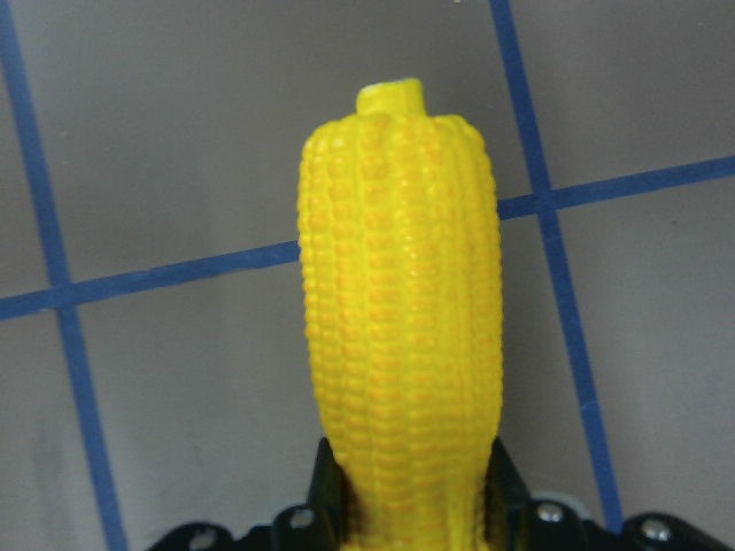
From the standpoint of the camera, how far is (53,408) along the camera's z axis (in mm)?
249

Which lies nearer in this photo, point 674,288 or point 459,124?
point 459,124

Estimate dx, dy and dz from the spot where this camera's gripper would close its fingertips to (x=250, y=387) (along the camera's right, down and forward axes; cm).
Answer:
(-6.8, -0.5, 9.3)

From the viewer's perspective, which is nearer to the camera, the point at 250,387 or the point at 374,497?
the point at 374,497

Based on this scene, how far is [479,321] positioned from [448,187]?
31 millimetres

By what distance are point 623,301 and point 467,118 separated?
11.8 cm

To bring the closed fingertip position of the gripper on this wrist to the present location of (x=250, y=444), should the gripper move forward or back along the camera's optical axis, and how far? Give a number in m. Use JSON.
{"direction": "forward", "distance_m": 0.093}

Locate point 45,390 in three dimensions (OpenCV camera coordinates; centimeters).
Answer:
(-15.1, 5.3, 24.8)

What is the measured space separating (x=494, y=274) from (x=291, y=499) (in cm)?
18.2

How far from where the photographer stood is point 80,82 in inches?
9.78

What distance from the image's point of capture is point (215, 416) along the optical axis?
253 mm

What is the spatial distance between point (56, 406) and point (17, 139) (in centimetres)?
12.6

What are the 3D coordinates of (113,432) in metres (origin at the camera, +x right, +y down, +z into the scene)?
(-0.120, 0.073, 0.250)

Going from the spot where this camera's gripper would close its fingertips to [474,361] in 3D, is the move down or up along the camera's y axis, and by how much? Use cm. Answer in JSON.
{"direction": "up", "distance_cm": 3.9}

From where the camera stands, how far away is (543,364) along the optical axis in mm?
260

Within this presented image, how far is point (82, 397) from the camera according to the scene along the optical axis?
0.25 meters

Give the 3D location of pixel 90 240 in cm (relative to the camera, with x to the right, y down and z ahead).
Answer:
(-13.1, -1.7, 24.9)

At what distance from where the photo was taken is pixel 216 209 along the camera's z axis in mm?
252

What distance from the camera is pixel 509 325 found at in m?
0.26

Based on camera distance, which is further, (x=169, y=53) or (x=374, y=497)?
(x=169, y=53)

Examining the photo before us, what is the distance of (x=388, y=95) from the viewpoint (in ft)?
0.41

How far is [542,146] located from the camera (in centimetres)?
26.1

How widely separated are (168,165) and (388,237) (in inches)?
6.88

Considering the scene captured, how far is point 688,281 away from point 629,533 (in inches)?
7.85

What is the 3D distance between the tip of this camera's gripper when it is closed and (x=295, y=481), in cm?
11.3
